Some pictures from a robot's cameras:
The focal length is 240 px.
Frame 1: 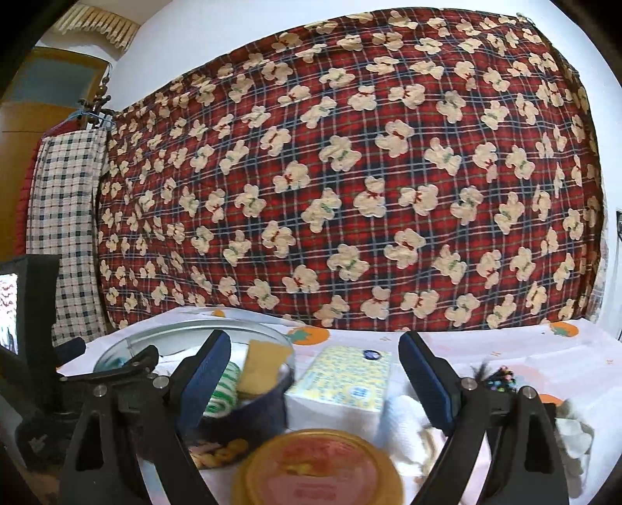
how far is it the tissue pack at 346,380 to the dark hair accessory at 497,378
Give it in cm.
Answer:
18cm
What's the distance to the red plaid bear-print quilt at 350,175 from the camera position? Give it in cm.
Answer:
41cm
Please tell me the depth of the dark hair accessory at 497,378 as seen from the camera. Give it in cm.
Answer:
19cm
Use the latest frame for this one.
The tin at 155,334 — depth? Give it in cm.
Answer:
33cm
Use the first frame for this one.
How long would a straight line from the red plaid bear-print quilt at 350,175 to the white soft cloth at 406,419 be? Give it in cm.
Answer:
39cm
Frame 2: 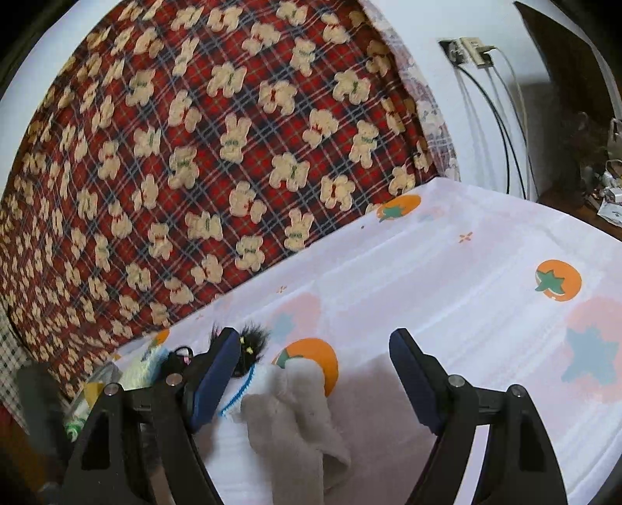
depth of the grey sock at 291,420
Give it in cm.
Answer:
13cm
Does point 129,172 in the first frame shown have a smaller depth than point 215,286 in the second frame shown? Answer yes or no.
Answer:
No
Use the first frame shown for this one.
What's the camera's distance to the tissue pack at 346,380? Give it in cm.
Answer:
22cm
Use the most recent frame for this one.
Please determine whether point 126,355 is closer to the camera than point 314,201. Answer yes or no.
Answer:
No
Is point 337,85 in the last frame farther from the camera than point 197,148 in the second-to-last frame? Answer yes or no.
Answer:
No
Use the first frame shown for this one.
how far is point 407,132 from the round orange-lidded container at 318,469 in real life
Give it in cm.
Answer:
49cm
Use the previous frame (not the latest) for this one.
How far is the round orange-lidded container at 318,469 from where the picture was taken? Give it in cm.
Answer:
11cm
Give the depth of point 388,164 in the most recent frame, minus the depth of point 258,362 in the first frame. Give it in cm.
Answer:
19cm
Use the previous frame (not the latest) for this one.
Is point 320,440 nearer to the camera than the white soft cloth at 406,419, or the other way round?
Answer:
Point 320,440
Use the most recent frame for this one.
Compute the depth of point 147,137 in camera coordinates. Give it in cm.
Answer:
31cm
